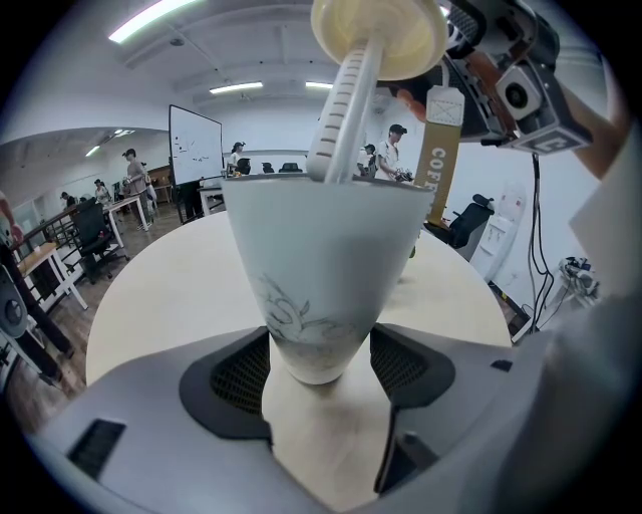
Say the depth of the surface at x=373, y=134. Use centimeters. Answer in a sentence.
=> By my estimate, the surface at x=373, y=134 is 385.7 cm from the camera.
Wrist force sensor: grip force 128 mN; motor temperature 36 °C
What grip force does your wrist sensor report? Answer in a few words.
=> 128 mN
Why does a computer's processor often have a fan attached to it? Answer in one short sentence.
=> The fan carries heat away so the processor does not overheat.
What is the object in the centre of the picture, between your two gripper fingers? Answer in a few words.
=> A white cup
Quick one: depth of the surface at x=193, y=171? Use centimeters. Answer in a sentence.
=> The surface at x=193, y=171 appears at a camera distance of 135.1 cm.
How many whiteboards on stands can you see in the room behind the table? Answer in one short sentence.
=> There is one whiteboard on a stand.
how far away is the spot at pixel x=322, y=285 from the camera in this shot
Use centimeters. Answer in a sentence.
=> The depth of the spot at pixel x=322, y=285 is 4.6 cm.
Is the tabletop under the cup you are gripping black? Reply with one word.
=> No
